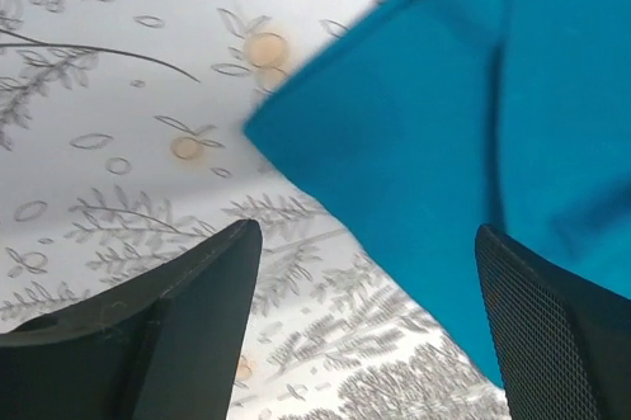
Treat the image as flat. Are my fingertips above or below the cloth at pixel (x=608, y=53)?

below

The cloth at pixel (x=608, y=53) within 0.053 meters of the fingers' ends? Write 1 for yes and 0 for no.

0

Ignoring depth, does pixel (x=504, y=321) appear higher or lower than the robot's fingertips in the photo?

lower

